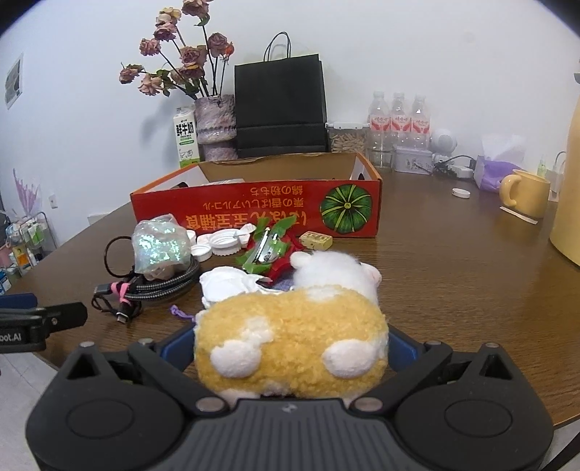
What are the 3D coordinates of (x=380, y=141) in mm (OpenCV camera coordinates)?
(240, -321, 645)

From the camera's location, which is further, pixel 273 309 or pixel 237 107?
pixel 237 107

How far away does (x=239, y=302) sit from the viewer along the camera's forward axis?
0.107 m

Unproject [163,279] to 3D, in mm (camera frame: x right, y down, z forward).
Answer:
(-121, 17, 236)

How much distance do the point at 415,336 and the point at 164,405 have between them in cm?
17.4

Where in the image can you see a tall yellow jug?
(569, 181)

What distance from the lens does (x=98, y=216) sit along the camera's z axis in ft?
3.631

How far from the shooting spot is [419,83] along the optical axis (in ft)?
1.989

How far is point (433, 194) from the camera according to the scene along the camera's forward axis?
467 mm

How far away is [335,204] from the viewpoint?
0.960 ft

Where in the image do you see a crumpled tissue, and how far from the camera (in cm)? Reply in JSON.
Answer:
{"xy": [228, 286], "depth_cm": 17.6}

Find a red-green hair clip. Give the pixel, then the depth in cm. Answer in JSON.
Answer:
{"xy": [268, 250], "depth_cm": 23.4}

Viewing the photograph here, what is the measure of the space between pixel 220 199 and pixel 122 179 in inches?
38.81

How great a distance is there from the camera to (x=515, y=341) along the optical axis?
0.495 feet

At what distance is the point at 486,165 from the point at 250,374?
0.675m

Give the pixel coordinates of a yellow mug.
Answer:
(526, 192)

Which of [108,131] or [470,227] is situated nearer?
[470,227]

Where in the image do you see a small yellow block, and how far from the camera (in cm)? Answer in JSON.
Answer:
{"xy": [316, 240], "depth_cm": 29.3}

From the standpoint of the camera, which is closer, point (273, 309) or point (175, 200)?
point (273, 309)

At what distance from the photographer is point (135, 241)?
231mm

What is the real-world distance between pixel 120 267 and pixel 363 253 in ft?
0.961

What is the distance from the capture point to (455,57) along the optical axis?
0.525 metres
